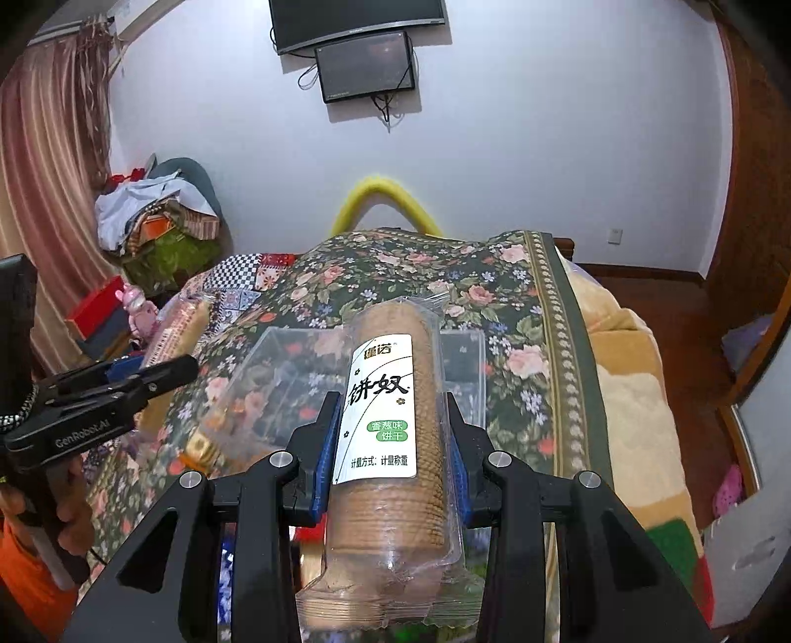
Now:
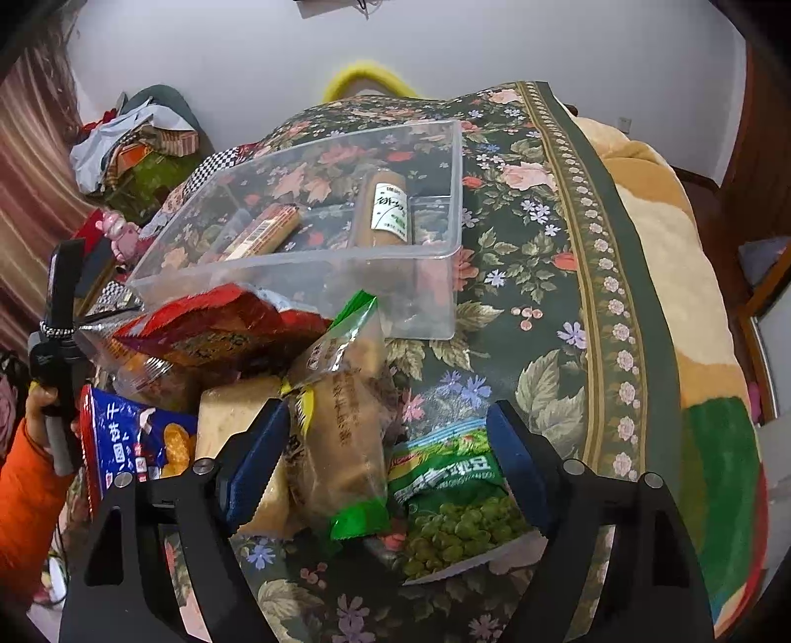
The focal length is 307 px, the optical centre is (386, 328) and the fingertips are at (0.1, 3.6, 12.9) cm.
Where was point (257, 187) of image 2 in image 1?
[298, 338]
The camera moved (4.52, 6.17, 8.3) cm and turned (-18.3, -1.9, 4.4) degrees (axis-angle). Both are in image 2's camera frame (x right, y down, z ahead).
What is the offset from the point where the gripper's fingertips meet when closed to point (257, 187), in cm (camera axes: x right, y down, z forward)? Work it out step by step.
In image 1: (298, 338)
Lens distortion: too large to triangulate
Estimated depth: about 26.9 cm
Right of the camera: about -13.1 cm
Down from the camera: about -14.4 cm
Offset = (right, down, depth) - fingertips = (-13.1, -14.4, 26.9) - (0.1, 3.6, 12.9) = (-13.2, -18.0, 14.0) cm
Between the fingers? no
